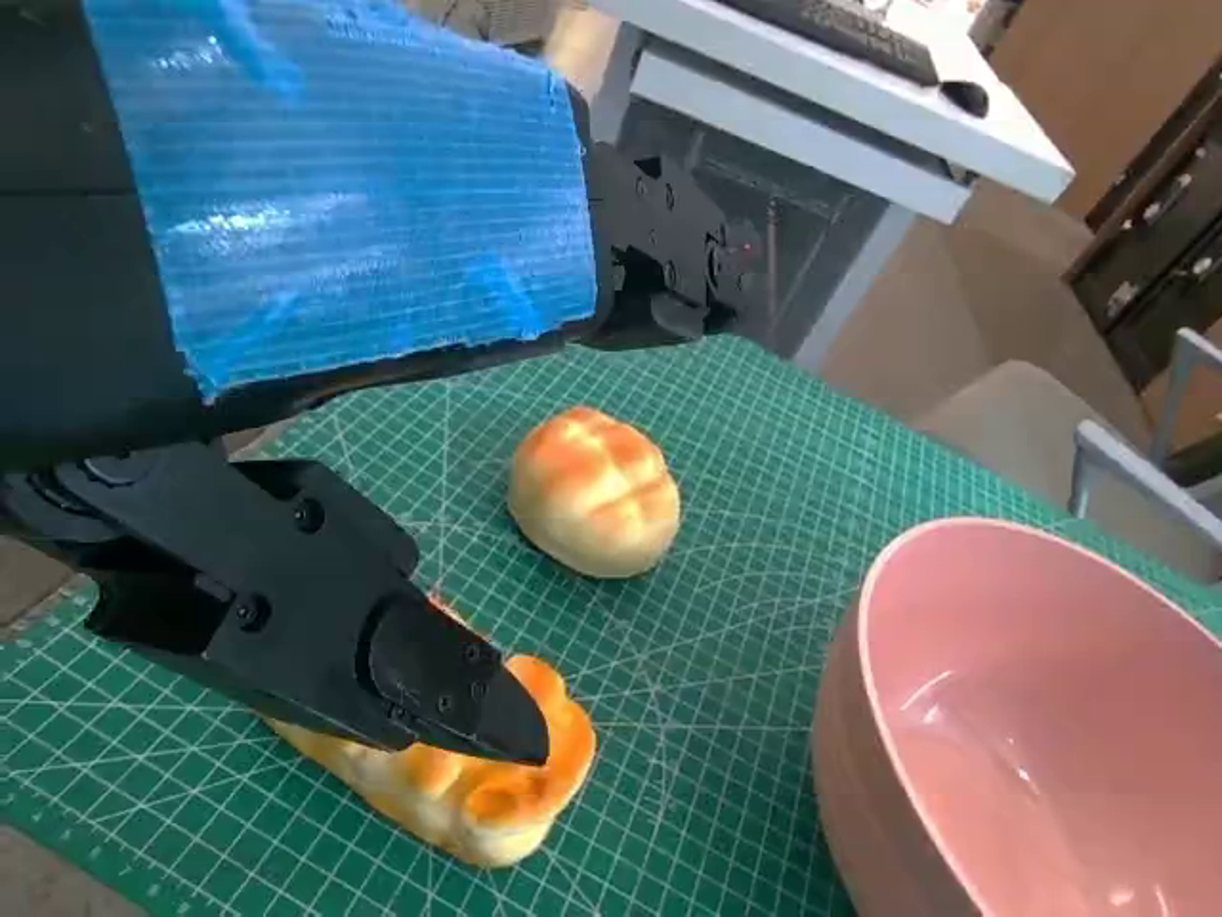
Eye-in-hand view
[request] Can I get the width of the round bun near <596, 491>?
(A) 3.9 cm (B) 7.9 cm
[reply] B
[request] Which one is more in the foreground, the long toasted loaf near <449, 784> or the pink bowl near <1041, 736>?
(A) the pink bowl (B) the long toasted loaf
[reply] B
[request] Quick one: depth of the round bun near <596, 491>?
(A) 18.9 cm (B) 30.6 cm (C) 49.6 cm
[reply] B
